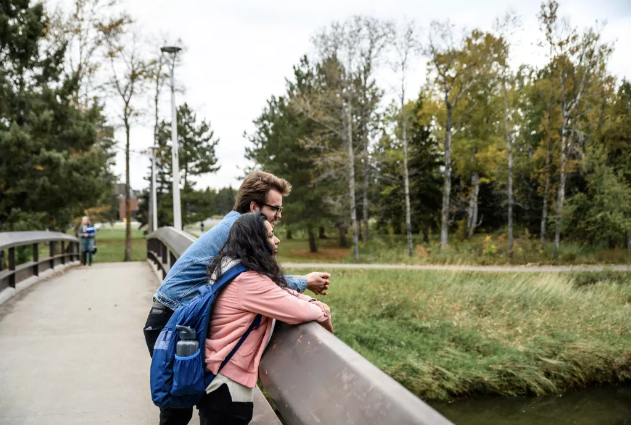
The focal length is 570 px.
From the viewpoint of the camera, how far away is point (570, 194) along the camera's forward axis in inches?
1244

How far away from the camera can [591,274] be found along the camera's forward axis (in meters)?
18.2

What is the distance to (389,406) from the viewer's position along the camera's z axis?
1.56 m

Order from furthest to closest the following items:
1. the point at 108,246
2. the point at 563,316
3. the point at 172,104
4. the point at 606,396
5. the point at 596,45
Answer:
the point at 108,246
the point at 596,45
the point at 172,104
the point at 563,316
the point at 606,396

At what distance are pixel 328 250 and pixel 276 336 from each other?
35.5 m

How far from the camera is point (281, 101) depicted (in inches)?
1449

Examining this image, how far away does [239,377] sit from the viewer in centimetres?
231

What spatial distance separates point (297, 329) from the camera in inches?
94.7

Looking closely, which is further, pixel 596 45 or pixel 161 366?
pixel 596 45

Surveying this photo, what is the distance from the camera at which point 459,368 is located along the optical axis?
10031 mm

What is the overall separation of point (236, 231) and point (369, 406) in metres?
1.01

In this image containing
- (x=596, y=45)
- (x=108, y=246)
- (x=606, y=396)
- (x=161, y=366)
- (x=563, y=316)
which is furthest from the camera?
(x=108, y=246)

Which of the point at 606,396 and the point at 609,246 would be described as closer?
the point at 606,396

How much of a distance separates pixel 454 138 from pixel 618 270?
20720 millimetres

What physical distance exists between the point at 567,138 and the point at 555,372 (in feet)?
69.3

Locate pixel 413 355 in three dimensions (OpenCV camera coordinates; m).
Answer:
(1.76, 2.57, 10.28)

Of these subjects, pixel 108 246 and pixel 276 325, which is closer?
pixel 276 325

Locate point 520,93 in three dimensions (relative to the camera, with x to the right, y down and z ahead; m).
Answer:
(12.52, -7.25, 34.91)

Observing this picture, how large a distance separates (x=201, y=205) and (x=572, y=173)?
28134mm

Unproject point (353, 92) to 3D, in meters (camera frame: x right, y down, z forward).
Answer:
(1.97, -6.27, 29.72)

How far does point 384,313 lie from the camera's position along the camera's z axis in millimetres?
11961

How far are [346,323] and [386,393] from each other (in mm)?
9528

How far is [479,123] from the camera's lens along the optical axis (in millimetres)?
38406
